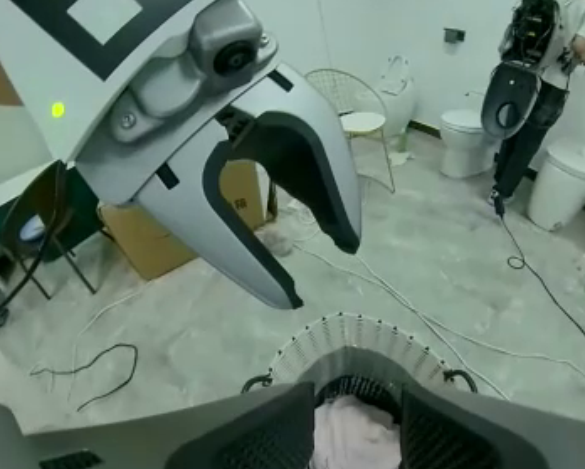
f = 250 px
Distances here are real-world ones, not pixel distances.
the spot at pixel column 138, row 347 to the spot at pixel column 303, row 286 straight line: 778 millimeters
the spot at pixel column 303, row 286-the spot at pixel column 254, row 182 closer to camera: The spot at pixel column 303, row 286
proximity winner the spot at pixel column 422, row 192 vs the spot at pixel column 197, row 308: The spot at pixel column 197, row 308
camera-to-spot at pixel column 384, row 447 distance: 469 millimeters
the spot at pixel column 138, row 347 observed depth: 1008 millimeters
the spot at pixel column 466, row 306 distance from viewpoint: 873 millimeters
